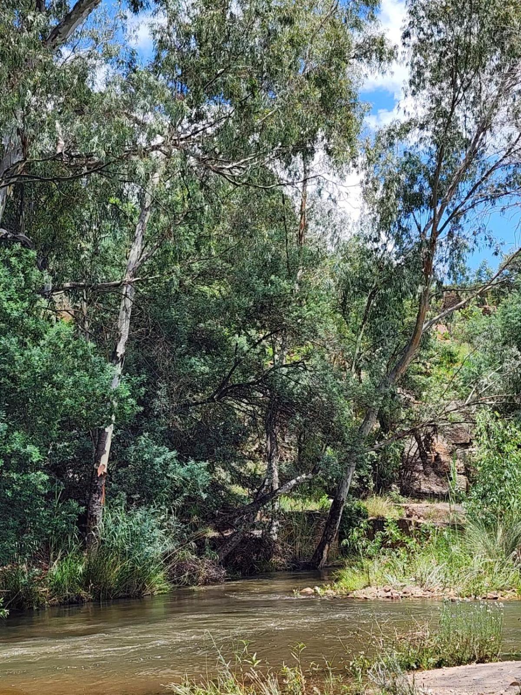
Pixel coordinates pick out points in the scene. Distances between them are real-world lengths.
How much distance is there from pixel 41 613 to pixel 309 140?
34.3 ft

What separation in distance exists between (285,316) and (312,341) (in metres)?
1.05

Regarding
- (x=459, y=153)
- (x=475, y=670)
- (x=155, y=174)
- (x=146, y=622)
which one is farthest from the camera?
(x=459, y=153)

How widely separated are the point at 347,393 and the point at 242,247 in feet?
14.0

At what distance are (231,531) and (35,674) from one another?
1076 cm

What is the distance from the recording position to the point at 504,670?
4.84m

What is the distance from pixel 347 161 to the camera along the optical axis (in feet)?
54.1

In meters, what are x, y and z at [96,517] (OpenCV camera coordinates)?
(-3.23, 3.35, 14.10)

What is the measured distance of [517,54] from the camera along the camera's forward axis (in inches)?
637

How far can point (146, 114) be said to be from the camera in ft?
38.2

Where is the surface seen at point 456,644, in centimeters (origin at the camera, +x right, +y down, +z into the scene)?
(158, 240, 580)

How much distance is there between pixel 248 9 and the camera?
41.5 feet

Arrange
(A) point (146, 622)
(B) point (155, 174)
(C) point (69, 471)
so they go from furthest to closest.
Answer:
(C) point (69, 471), (B) point (155, 174), (A) point (146, 622)

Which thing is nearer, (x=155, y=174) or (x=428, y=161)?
(x=155, y=174)

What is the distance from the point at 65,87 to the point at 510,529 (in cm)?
986

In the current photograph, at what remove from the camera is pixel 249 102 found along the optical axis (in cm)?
1309

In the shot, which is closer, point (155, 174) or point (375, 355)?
point (155, 174)

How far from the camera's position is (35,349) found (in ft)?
35.3

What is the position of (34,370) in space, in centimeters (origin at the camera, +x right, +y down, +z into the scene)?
(-337, 35, 1069)

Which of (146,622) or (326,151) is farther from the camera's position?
(326,151)

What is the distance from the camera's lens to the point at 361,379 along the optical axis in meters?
19.3

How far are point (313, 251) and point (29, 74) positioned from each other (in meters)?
8.60

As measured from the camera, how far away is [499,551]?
11.4 m
